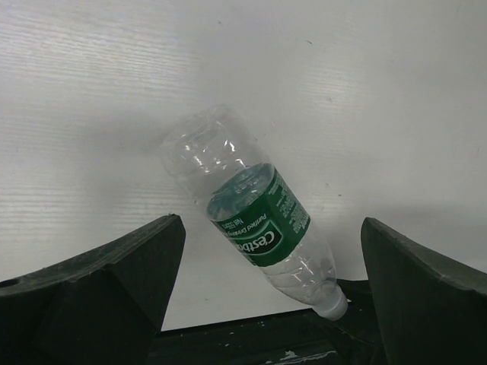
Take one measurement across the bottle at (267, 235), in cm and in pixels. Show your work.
Actual size ≈ 22.7 cm
Opposite edges: (184, 118), (327, 318)
Size in pixels = √((327 - 184)² + (318 - 118)²) = 246 px
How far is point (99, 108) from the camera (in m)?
0.266
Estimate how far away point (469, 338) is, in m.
0.063
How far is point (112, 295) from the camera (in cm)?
8.9
